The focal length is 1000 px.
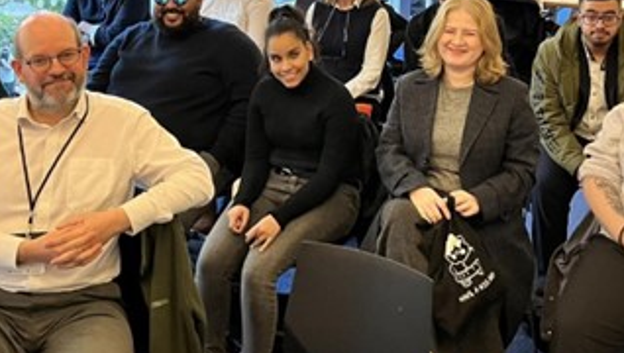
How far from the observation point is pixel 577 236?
2.80m

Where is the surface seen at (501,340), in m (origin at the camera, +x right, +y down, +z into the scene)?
(0.51, 0.44, 2.72)

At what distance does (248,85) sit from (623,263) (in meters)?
1.43

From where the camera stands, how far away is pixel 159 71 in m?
3.50

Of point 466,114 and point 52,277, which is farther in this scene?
point 466,114

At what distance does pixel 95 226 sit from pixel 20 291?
25 centimetres

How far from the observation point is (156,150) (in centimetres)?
240

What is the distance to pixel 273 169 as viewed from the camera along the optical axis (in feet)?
10.3

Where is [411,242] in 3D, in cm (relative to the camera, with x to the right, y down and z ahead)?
(28, 18, 282)

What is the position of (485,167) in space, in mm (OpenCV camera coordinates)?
(499, -26, 2908)

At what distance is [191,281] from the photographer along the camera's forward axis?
2288 millimetres

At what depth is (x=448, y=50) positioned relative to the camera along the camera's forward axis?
296 centimetres

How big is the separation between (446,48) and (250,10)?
174 centimetres

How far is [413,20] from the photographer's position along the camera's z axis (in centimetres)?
447

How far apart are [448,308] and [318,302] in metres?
0.57

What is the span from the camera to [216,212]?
3481 millimetres

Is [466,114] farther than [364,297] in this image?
Yes

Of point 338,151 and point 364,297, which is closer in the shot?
point 364,297

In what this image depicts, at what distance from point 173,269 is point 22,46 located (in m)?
0.63

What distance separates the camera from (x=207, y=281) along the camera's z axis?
9.75 ft

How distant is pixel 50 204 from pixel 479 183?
4.07 feet
